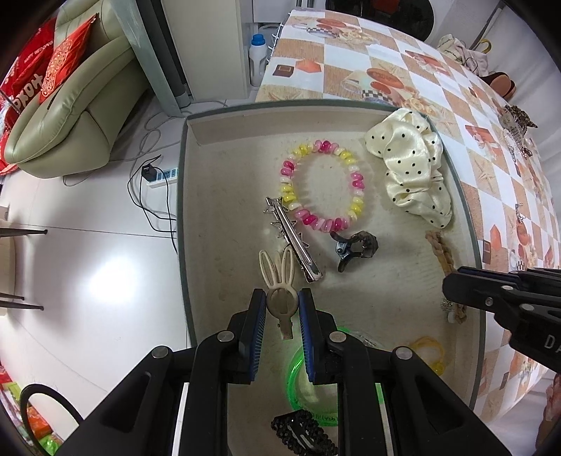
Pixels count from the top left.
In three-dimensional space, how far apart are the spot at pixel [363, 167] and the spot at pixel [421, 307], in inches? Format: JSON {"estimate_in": 4.8}
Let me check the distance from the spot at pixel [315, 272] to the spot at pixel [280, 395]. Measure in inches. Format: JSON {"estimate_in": 3.6}
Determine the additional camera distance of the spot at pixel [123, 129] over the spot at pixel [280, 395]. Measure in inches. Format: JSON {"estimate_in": 26.2}
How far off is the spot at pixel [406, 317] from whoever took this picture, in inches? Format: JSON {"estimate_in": 5.5}
